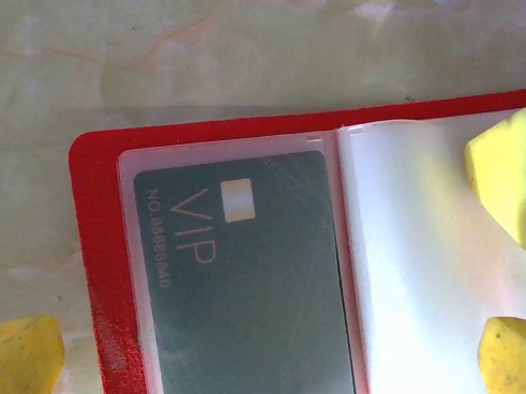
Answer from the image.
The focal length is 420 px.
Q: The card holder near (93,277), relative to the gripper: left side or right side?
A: Left.
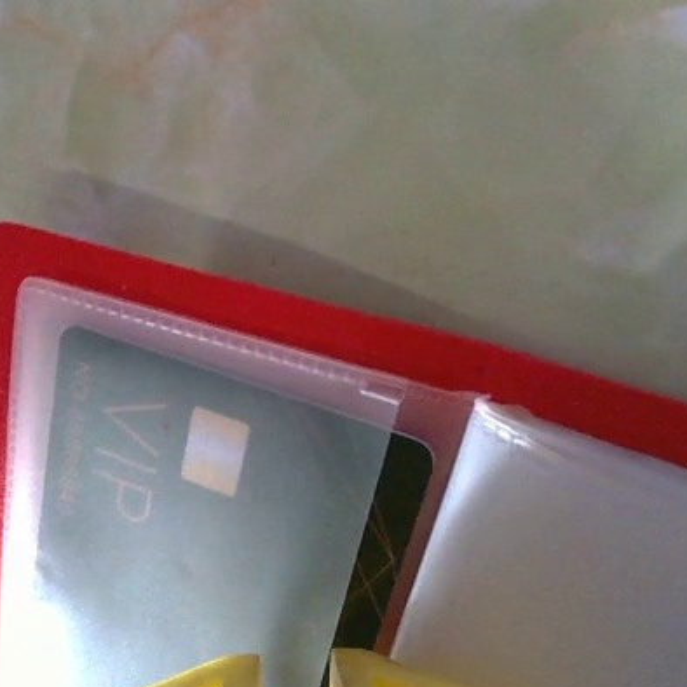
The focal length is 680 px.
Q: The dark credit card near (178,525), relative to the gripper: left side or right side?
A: Left.
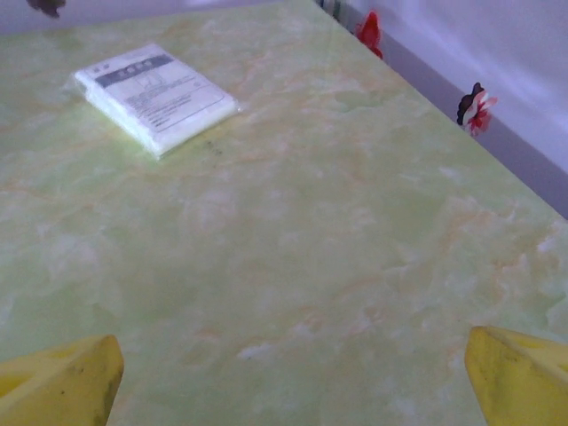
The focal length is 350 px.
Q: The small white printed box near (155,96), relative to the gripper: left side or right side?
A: Left.
